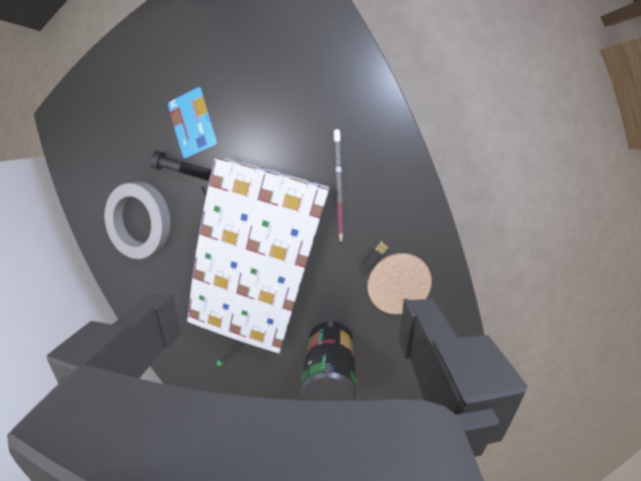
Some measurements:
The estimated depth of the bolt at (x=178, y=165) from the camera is 357 mm.
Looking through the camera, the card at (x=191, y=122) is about 359 mm away.
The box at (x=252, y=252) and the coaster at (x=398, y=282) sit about 197 mm from each other.
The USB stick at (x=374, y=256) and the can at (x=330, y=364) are 147 mm apart.
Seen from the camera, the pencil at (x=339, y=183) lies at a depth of 366 mm.
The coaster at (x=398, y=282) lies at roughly 398 mm from the camera.
